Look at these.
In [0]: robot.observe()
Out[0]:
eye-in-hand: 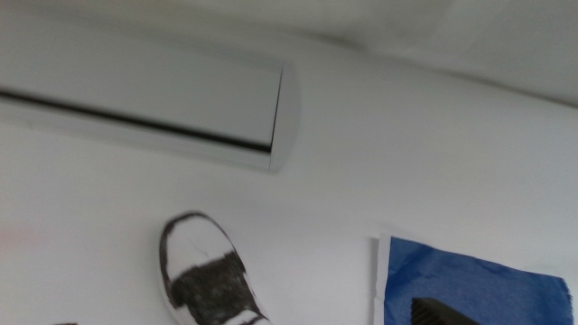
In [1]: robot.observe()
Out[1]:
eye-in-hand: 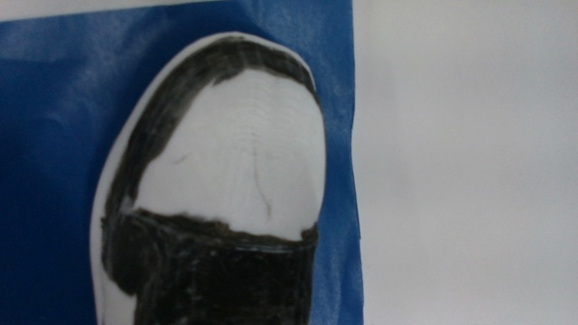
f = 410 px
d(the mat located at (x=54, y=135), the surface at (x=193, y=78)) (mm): 35
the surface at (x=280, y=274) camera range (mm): 101
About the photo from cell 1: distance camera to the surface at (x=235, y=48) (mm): 100
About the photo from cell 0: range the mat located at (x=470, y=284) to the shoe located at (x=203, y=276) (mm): 217
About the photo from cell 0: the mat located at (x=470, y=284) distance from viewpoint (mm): 340
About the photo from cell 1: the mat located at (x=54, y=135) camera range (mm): 96
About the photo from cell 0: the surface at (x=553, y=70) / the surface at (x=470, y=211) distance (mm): 177
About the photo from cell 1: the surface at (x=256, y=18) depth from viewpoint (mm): 103
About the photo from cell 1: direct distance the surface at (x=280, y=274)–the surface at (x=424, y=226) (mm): 62
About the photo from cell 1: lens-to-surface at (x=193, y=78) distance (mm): 98
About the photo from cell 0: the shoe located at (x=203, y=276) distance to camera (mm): 283
